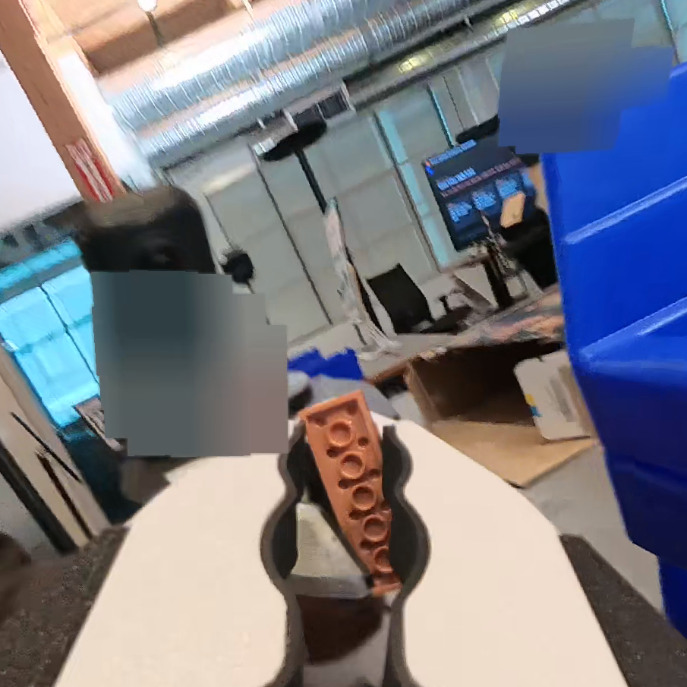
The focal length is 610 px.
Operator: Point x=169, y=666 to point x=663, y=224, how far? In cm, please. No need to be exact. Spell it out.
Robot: Fourteen centimetres
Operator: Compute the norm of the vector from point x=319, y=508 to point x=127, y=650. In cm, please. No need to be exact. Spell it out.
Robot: Eight centimetres
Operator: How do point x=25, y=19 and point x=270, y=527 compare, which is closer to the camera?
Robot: Point x=270, y=527
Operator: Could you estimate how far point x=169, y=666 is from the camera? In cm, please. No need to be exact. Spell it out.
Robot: Seven centimetres
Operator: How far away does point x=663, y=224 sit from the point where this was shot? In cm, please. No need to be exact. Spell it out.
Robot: Fifteen centimetres
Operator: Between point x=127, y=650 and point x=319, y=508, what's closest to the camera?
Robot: Point x=127, y=650
